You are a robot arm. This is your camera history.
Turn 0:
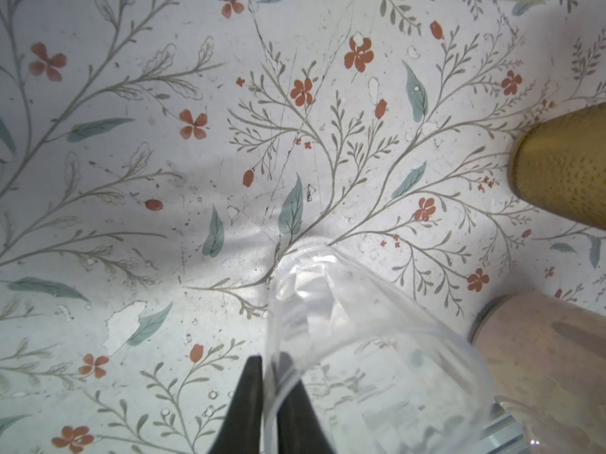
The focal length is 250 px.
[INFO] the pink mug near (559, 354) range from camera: 17.1cm
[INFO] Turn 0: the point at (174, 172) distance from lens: 12.1cm
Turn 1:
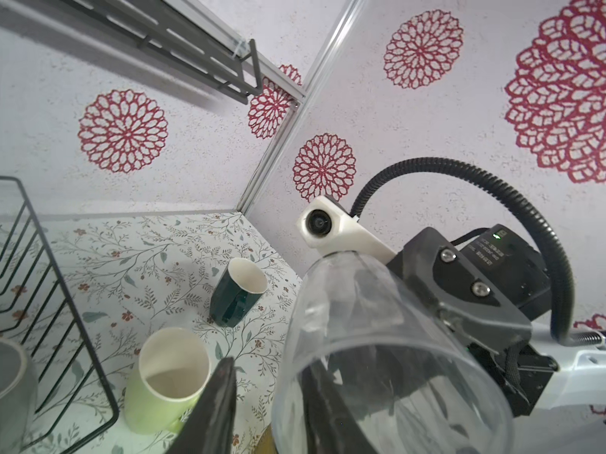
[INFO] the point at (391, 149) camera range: 71.8cm
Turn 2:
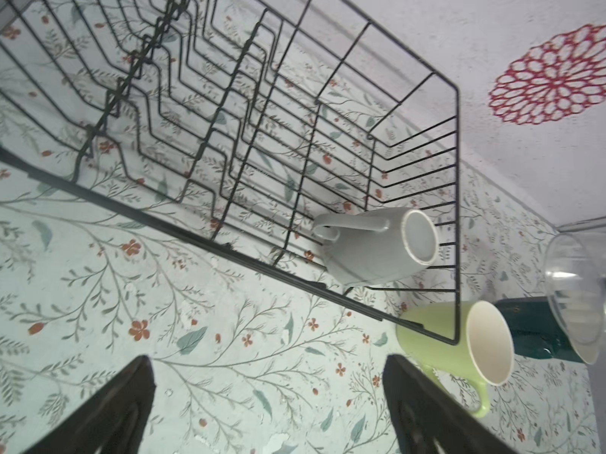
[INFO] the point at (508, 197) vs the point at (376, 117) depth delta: 17.0cm
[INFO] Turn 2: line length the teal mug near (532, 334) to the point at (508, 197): 35.2cm
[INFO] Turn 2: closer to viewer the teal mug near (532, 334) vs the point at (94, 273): the point at (94, 273)
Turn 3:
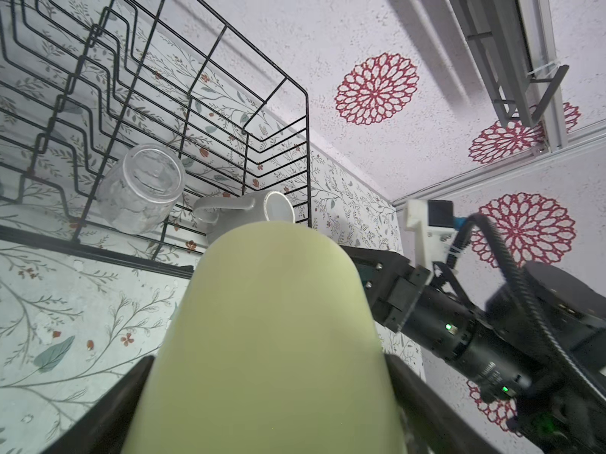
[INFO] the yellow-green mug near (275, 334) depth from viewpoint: 7.1cm
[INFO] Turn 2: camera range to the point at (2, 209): 19.3cm
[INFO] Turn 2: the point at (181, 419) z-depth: 22.9cm
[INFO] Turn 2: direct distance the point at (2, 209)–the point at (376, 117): 52.7cm
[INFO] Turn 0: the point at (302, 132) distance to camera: 13.8cm
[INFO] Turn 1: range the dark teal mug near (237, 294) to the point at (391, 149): 54.5cm
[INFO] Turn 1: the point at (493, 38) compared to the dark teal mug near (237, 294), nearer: the dark teal mug near (237, 294)
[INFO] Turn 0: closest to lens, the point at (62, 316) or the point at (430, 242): the point at (62, 316)
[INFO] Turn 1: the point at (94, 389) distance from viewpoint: 29.2cm
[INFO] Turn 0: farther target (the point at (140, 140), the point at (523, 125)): the point at (523, 125)
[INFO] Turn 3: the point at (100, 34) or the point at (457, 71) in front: the point at (100, 34)
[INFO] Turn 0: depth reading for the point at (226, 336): 14.9cm
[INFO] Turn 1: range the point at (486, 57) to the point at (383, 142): 25.5cm
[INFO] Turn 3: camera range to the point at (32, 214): 21.9cm
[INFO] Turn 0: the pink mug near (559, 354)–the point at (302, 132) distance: 19.5cm
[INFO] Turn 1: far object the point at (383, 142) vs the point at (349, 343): the point at (383, 142)
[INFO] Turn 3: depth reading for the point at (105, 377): 23.1cm
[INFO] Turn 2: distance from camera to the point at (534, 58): 44.9cm
